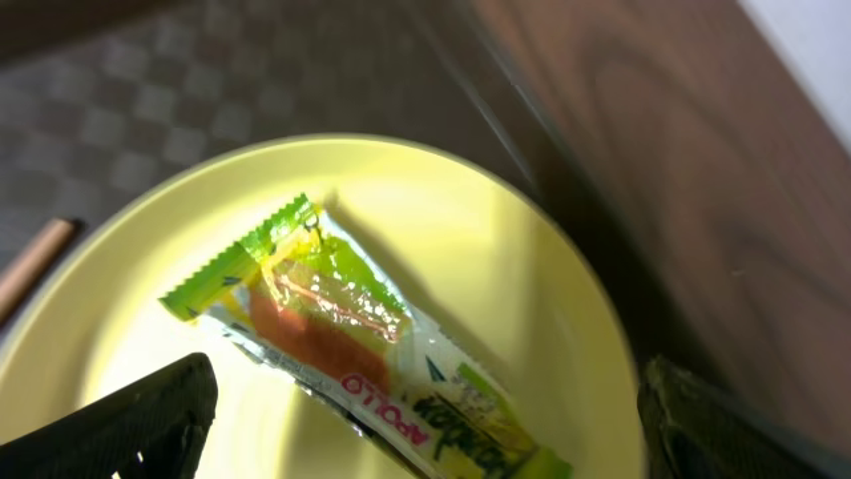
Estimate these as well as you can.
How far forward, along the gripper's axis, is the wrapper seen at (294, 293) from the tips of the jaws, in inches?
Still 1.6 in.
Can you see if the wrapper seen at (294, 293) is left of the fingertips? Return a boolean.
true
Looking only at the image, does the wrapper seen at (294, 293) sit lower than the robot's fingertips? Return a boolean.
False.
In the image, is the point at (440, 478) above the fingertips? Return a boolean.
False.
